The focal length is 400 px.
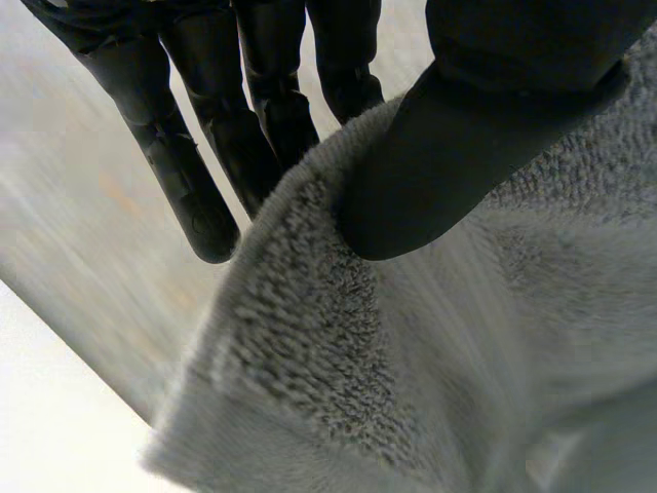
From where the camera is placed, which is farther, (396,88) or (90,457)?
(396,88)

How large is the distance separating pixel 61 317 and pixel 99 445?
0.694 ft

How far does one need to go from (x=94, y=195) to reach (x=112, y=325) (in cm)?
21.6

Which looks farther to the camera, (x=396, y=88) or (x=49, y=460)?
(x=396, y=88)

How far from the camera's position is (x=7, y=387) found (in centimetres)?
60.0

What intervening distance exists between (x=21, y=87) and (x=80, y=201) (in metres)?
0.207

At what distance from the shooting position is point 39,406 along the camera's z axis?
2.011 ft

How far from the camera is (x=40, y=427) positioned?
1.995 ft

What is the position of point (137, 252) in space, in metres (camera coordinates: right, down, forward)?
(-0.319, 0.004, 0.666)

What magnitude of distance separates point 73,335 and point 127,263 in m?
0.143

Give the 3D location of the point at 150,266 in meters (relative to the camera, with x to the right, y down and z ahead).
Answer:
(-0.297, 0.028, 0.667)

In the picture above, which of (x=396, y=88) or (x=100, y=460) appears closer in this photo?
(x=100, y=460)

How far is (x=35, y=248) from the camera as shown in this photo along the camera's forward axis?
0.648 m

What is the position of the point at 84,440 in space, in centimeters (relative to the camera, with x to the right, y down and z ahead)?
(-38.3, 29.8, 62.5)

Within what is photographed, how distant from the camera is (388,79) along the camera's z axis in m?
0.742

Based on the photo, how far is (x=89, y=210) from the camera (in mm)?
660

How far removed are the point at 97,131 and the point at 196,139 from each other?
0.163 meters

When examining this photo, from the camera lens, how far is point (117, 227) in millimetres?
664

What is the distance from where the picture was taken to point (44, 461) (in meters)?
0.601

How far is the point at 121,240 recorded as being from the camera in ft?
2.179

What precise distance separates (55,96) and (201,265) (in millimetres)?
368
